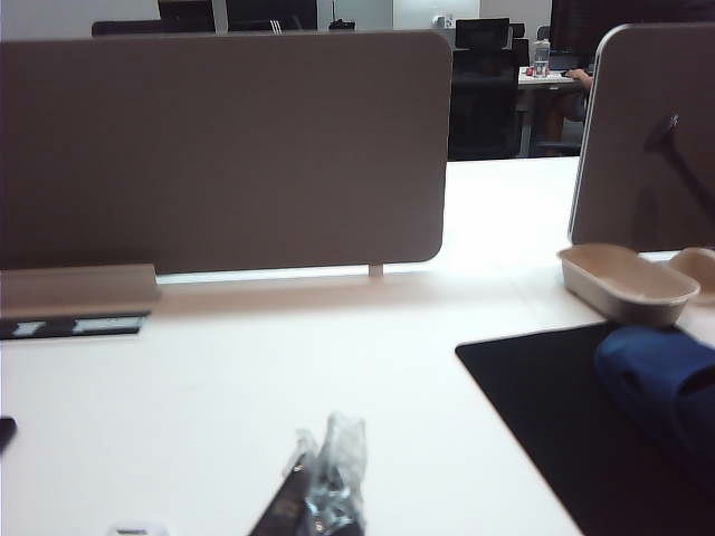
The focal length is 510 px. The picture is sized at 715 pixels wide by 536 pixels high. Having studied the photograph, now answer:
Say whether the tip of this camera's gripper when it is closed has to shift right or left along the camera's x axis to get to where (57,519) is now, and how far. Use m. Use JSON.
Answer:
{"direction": "left", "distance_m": 0.235}

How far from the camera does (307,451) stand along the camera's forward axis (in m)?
0.462

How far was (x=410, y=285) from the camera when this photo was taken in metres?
0.768

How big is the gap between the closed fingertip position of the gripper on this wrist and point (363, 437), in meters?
0.404

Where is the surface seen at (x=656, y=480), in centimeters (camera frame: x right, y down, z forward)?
(24.4, 17.9, 42.5)

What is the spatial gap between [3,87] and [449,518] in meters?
0.695

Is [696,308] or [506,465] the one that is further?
[696,308]

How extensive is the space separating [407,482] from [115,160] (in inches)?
21.41

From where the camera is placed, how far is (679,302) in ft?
1.992

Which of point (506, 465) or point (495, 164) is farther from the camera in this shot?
point (495, 164)

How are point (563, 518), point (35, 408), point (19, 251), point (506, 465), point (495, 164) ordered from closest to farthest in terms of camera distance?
point (563, 518) → point (506, 465) → point (35, 408) → point (19, 251) → point (495, 164)

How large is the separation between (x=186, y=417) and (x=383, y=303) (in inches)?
12.16

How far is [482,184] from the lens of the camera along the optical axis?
1275mm

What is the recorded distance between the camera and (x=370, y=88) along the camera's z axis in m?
0.658

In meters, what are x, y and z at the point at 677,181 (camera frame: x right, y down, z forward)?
(0.451, -0.122, 0.734)

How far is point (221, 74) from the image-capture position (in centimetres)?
63.7

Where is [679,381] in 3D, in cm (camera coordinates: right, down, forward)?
(28.2, 10.3, 45.5)

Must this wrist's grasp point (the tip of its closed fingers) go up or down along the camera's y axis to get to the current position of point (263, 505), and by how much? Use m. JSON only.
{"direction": "down", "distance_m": 0.157}

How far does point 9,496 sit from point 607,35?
82.2 centimetres

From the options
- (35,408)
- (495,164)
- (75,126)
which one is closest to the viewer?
(35,408)

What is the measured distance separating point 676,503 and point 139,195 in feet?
2.264

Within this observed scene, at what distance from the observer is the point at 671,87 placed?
0.677 metres

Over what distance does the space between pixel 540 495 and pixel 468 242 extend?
555 mm

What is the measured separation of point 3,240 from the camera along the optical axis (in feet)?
2.335

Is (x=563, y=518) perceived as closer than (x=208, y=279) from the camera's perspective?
Yes

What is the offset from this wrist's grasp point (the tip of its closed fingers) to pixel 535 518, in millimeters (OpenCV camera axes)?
(143, 159, 301)

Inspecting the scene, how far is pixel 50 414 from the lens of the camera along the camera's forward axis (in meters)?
0.518
